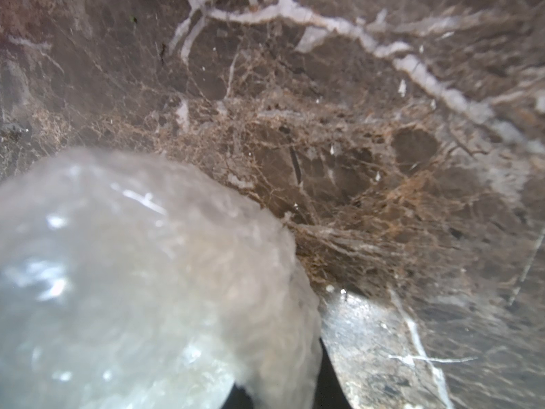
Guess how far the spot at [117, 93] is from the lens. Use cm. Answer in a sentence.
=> Looking through the camera, the spot at [117, 93] is about 14.4 cm away.
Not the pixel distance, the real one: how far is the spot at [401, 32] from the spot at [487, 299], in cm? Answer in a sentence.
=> The vector from the spot at [401, 32] to the spot at [487, 299] has a length of 10.3 cm.
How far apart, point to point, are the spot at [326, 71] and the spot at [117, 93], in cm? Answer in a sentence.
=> The spot at [117, 93] lies at a distance from the spot at [326, 71] of about 12.7 cm.
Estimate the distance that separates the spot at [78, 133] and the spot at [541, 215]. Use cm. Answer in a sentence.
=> Measured point to point, the spot at [78, 133] and the spot at [541, 215] are 25.1 cm apart.
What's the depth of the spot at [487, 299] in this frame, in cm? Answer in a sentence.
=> The z-distance from the camera to the spot at [487, 299] is 8.7 cm.
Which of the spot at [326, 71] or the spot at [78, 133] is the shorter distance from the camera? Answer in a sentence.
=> Depth-wise, of the spot at [326, 71] and the spot at [78, 133], the nearer is the spot at [326, 71].
